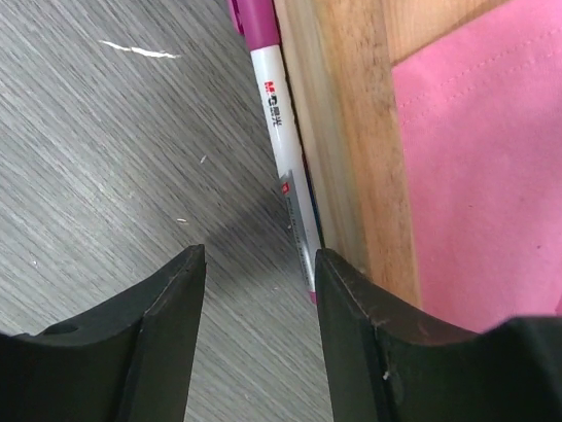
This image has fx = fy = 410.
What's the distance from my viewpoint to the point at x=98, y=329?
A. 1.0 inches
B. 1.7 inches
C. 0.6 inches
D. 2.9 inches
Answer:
D. 2.9 inches
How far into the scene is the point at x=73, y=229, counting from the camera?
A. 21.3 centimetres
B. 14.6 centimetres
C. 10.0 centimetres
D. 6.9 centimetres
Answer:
B. 14.6 centimetres
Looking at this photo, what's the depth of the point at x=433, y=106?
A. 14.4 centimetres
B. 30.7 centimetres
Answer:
A. 14.4 centimetres
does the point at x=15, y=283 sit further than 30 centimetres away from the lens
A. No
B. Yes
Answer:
A. No
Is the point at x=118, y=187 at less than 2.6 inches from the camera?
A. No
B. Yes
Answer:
A. No
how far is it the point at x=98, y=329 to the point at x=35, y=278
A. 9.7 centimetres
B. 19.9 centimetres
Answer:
A. 9.7 centimetres
